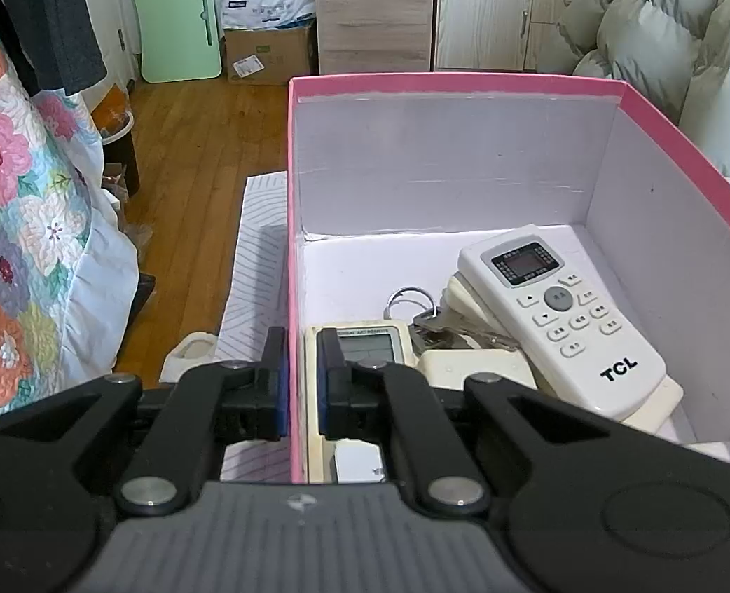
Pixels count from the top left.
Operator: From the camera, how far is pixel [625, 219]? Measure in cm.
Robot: Around 29.2 cm.
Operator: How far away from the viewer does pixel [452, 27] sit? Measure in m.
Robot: I'd say 1.791 m.
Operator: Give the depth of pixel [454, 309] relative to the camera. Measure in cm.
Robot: It's about 28.5 cm away.
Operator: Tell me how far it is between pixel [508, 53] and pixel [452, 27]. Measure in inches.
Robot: I'd say 10.2 in.
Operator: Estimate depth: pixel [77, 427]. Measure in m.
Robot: Close to 0.071 m.
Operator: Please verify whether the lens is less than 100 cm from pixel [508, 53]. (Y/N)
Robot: N.
